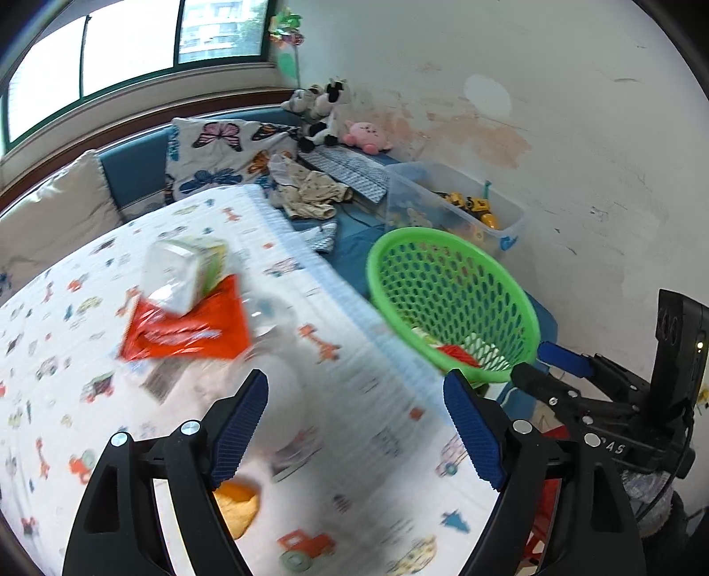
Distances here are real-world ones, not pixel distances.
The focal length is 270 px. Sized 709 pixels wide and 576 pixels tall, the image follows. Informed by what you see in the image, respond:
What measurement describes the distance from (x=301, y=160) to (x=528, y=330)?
47.94 inches

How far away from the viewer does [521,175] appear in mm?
729

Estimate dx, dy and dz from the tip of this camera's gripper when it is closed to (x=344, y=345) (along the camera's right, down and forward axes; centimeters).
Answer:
(-0.9, 1.0, 14.4)

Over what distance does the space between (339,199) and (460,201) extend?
52.1 cm

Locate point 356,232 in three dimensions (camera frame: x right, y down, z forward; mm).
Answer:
(10, -246, 952)

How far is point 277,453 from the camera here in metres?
0.192

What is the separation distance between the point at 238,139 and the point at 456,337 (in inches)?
42.74

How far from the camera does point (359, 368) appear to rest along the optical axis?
10.22 inches

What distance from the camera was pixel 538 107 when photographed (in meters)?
0.551

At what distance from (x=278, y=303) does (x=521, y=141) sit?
915 mm

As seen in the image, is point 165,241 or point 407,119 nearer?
point 165,241

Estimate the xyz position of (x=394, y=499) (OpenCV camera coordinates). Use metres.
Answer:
(0.033, 0.161, 0.178)

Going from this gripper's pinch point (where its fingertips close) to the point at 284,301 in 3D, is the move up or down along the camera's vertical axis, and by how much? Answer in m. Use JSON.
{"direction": "up", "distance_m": 0.035}

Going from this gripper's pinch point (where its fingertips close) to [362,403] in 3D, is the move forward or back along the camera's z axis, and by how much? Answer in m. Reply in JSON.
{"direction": "forward", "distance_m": 0.105}

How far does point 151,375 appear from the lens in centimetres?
17.6

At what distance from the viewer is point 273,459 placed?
0.188 meters

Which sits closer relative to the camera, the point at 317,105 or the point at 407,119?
the point at 407,119

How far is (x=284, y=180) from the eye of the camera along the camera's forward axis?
99.3cm

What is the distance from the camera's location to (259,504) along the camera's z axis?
0.158 m

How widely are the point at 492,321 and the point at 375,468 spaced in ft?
1.124

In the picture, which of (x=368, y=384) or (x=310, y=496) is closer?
(x=310, y=496)

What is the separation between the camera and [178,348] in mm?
167

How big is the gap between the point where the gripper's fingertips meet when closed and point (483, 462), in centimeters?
7.6

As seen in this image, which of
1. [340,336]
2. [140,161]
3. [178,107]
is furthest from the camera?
[178,107]

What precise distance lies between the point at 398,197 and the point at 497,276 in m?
0.521

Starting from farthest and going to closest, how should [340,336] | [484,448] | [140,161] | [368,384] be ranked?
[140,161] > [340,336] > [368,384] > [484,448]

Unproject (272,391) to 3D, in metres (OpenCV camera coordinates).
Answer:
(-0.061, 0.068, 0.193)
